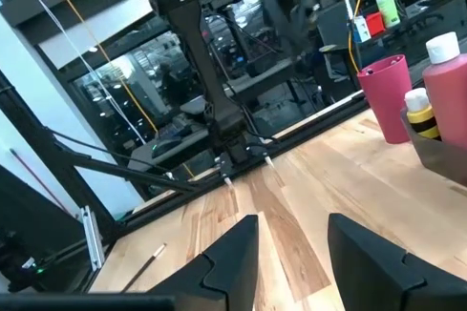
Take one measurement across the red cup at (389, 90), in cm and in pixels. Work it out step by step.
Physical size ≈ 14.4 cm
Endpoints: (379, 60), (406, 140)
Size in pixels = √((406 - 379)² + (140 - 60)²) = 84 px
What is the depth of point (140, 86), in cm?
375.9
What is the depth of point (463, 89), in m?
0.309
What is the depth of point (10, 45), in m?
3.201
